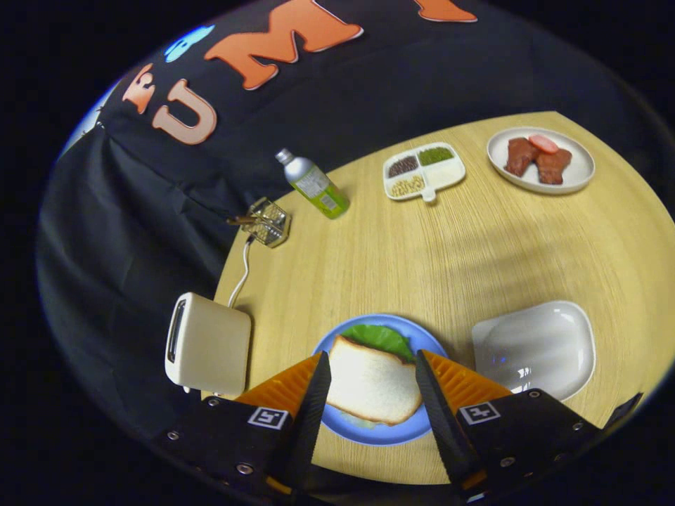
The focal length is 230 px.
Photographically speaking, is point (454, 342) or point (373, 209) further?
point (373, 209)

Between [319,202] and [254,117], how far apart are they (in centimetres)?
43.4

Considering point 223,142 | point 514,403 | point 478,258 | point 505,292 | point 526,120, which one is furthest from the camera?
point 223,142

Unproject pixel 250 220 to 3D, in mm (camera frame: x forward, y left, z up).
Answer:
(507, 203, 87)

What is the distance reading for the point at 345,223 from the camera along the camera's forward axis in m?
0.467

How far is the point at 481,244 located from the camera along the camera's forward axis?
0.267m

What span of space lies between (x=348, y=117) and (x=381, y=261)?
0.466 meters

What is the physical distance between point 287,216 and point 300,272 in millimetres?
221

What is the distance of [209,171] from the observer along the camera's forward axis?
0.856 metres

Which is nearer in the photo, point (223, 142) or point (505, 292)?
point (505, 292)

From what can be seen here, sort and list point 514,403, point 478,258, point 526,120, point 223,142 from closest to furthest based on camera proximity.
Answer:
1. point 514,403
2. point 478,258
3. point 526,120
4. point 223,142

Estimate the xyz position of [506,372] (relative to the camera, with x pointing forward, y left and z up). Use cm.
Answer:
(16.0, -17.1, -14.4)

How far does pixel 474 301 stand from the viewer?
0.237 m

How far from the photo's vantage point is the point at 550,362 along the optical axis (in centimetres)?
13.1

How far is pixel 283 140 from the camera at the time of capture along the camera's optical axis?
640 millimetres

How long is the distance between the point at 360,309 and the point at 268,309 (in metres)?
0.235

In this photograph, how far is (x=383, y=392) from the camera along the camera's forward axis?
0.211 m

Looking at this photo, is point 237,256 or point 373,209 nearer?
point 373,209

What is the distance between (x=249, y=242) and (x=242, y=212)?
481mm

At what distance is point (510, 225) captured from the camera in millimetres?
250

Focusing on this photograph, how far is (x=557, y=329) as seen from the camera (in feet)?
0.475

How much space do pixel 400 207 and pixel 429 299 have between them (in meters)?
0.204

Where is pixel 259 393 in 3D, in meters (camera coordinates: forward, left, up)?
(0.087, 0.041, -0.076)
